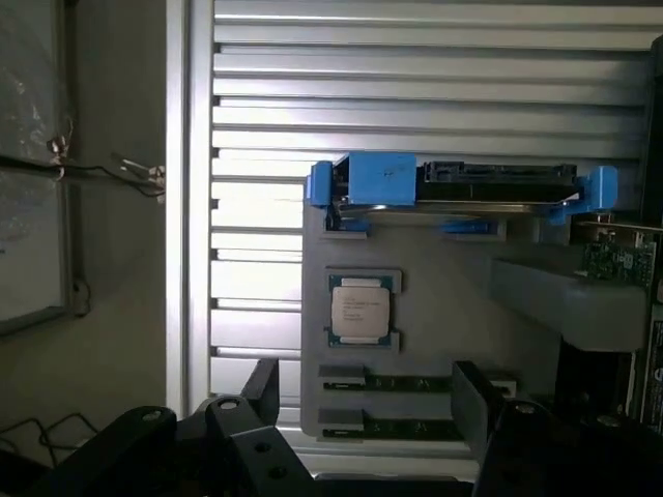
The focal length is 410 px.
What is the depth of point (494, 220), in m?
0.275
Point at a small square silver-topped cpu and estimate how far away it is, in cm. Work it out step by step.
Position in the image: (359, 308)
Edges: (360, 286), (360, 343)
Apparent size = 343 - 286 = 57 px
Actual size ≈ 4.3 cm
Depth = focal length × actual size / apparent size = 410 × 4.3 / 57 = 30.9 cm
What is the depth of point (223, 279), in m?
0.327
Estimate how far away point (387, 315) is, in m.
0.304
